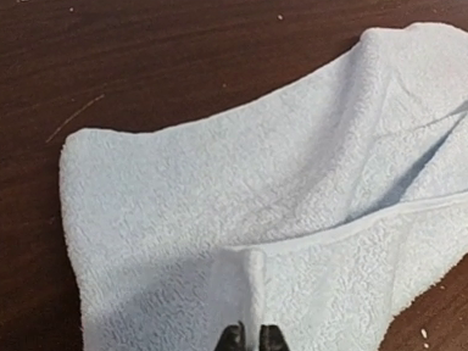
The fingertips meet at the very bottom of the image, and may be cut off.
Operator question: is the towel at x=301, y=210 on the right of the gripper?
=> yes
How far ahead of the fingertips is the towel, measured along the gripper's pointing direction? A rough figure will do.
=> 11 centimeters
